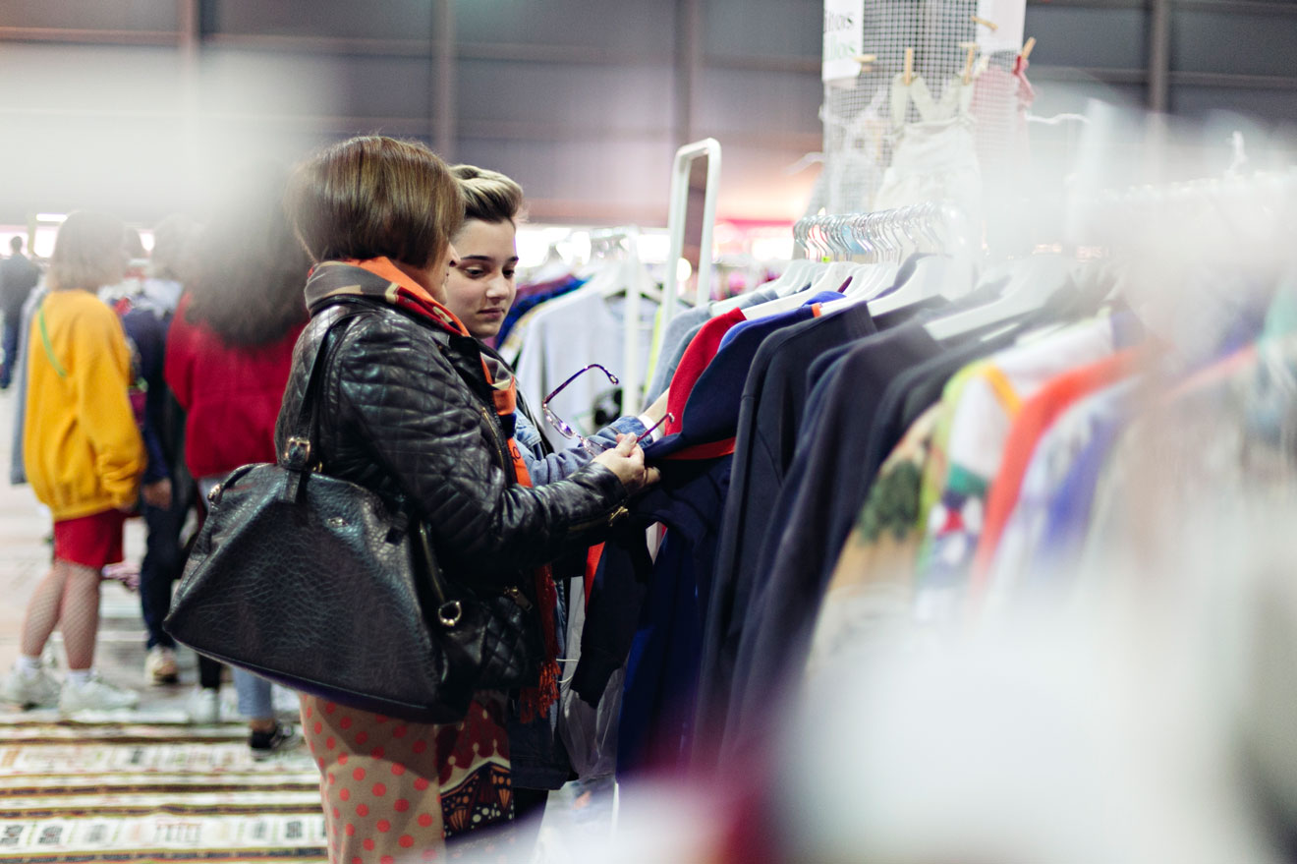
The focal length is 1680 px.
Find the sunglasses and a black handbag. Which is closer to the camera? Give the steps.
Sunglasses: pixel (568, 427), depth ≈ 269.9 cm
Black handbag: pixel (343, 593), depth ≈ 217.9 cm
Compare the depths: 217.9 < 269.9
Closer: black handbag
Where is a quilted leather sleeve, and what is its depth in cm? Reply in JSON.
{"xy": [442, 449], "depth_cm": 215.7}
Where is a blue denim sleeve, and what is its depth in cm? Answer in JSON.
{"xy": [568, 455], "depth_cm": 253.3}
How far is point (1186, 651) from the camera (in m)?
1.682
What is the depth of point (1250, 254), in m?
1.731
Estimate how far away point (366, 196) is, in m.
2.259
